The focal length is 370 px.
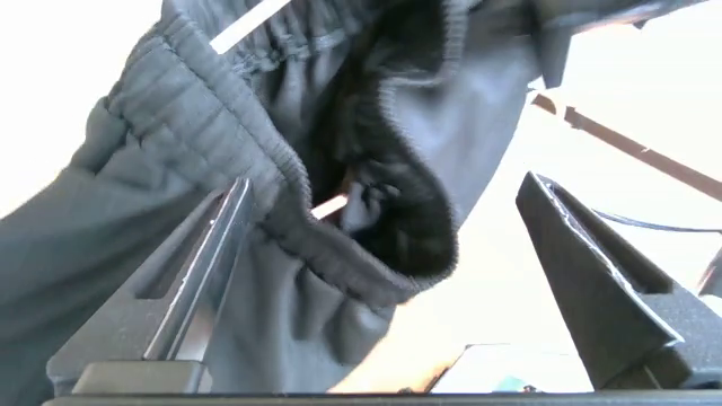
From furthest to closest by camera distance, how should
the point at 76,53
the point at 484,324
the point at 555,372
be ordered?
1. the point at 484,324
2. the point at 555,372
3. the point at 76,53

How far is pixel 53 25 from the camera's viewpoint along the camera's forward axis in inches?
19.79

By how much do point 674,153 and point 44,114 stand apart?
1.860m

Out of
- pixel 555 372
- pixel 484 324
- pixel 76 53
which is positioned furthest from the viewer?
pixel 484 324

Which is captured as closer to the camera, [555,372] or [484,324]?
[555,372]

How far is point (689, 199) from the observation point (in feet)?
4.533

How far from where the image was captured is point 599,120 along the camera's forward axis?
1487mm

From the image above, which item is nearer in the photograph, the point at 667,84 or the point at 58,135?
the point at 58,135

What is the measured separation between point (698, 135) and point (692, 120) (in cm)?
6.7

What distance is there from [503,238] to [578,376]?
1.698ft

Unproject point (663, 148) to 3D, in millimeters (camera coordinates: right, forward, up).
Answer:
(1166, 1391, 203)

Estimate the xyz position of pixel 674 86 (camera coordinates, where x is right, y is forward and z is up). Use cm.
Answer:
(106.2, 122.9, 38.7)

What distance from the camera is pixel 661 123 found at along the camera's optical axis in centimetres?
133.4

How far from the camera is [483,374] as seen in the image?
93.4cm

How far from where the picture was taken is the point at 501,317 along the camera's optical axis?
4.011ft

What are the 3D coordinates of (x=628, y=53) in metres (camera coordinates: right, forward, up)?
(0.935, 1.261, 0.510)

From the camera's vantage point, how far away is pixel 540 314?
1.221 meters

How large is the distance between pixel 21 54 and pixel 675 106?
1737 mm

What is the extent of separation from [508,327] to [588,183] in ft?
2.241

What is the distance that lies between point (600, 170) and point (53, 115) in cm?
170.1

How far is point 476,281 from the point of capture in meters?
1.255

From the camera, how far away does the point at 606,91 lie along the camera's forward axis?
1.389m
